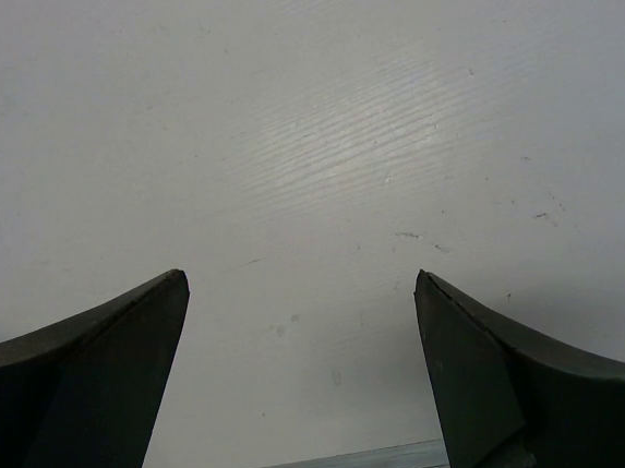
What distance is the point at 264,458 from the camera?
331mm

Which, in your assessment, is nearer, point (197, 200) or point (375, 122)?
point (375, 122)

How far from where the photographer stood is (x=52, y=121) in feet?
1.210

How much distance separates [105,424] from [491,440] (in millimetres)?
82

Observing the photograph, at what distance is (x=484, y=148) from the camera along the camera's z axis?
27.2cm

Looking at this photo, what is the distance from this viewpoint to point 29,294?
1.272ft

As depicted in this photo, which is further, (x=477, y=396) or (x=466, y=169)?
(x=466, y=169)

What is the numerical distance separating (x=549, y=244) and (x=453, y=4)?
0.166 m

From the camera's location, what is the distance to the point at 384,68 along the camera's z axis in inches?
11.31

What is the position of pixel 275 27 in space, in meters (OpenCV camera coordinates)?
(-0.027, -0.149, 0.307)

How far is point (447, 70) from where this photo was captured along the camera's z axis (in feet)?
0.905

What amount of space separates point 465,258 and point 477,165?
61 millimetres

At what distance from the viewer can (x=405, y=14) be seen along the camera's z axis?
0.281 m

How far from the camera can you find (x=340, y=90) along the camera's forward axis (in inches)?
11.68

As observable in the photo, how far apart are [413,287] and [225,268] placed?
0.142 m

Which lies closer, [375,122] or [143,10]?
[375,122]

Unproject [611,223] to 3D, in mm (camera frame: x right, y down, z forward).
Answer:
(182, -7, 254)

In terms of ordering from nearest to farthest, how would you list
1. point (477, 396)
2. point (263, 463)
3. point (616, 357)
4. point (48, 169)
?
point (477, 396) < point (616, 357) < point (263, 463) < point (48, 169)

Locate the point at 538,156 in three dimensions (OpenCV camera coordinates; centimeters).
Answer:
(14.1, -4.8, 26.3)

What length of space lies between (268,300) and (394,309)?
0.306 ft

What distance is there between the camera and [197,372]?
1.125 ft

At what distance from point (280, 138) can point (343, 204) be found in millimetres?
67

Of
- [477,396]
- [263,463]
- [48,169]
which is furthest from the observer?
[48,169]
